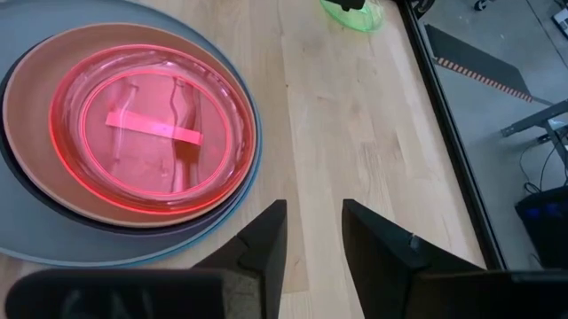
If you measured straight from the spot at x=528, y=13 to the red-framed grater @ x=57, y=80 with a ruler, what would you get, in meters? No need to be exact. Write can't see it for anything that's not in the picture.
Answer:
can't see it
Estimate depth: the translucent red-pink plate @ x=152, y=128. I need it in meters. No need to be exact. Write can't see it for anything that's not in the picture.
Answer:
0.25 m
